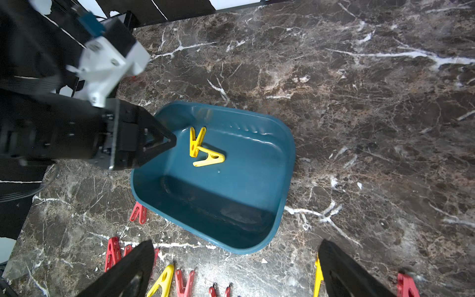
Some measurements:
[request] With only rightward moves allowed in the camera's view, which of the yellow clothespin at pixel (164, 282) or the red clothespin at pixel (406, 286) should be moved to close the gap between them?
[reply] The yellow clothespin.
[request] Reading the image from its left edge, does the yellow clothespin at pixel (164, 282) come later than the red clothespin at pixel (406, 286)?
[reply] No.
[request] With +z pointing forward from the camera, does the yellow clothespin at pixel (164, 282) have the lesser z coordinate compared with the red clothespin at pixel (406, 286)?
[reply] No.
